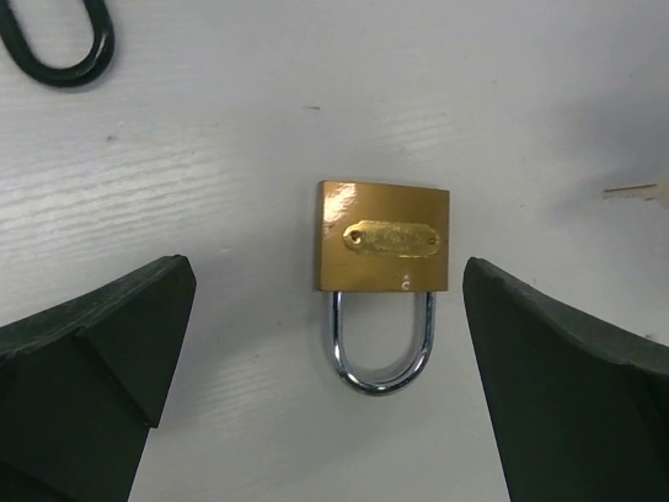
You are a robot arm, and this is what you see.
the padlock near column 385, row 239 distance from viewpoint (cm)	22.3
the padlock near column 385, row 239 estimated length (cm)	9.8
